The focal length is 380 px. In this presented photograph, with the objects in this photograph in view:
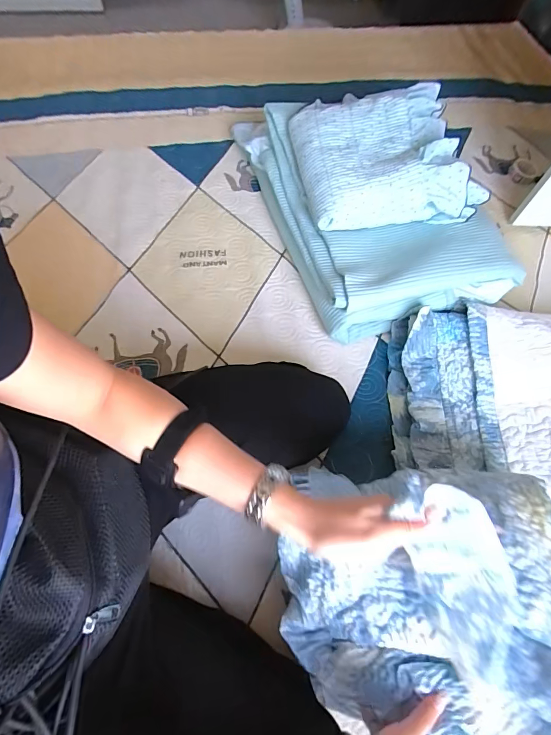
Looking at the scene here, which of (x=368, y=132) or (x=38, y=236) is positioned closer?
(x=368, y=132)

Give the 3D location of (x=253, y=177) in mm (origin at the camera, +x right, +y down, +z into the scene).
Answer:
(-48, -420, 817)

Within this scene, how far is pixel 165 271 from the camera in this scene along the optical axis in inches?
29.11

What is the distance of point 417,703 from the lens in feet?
1.25

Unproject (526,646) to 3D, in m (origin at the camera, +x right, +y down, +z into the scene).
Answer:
(0.233, 0.257, 0.345)

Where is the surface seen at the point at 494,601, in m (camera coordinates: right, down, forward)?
(0.171, 0.182, 0.291)

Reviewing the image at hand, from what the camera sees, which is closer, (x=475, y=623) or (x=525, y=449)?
(x=475, y=623)

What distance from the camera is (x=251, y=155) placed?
792 millimetres

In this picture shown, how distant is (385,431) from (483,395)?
0.539 ft

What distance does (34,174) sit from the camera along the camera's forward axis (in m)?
0.83

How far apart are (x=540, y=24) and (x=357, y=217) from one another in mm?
1102

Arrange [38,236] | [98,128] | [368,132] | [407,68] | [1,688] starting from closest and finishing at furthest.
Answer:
[1,688]
[368,132]
[38,236]
[98,128]
[407,68]

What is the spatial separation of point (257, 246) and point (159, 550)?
1.872 feet

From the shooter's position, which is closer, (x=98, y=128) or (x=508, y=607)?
(x=508, y=607)

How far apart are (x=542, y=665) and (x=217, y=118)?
111.0 centimetres

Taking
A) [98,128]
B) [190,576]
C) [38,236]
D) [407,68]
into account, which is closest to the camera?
[190,576]

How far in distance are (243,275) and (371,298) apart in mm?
262

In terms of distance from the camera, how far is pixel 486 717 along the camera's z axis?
1.211 ft

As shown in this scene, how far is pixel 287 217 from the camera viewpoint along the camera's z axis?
2.317 ft

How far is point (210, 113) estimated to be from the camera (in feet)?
3.00

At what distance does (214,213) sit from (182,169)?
163 mm

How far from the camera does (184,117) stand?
89.9 centimetres

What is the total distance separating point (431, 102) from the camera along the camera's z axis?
26.58 inches
